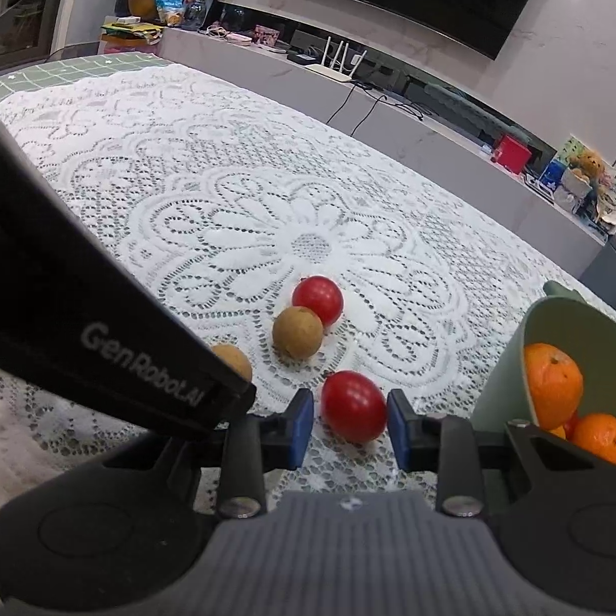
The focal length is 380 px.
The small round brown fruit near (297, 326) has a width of 3 centimeters.
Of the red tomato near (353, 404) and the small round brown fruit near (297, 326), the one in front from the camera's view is the red tomato.
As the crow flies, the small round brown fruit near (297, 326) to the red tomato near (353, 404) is 6 centimeters.
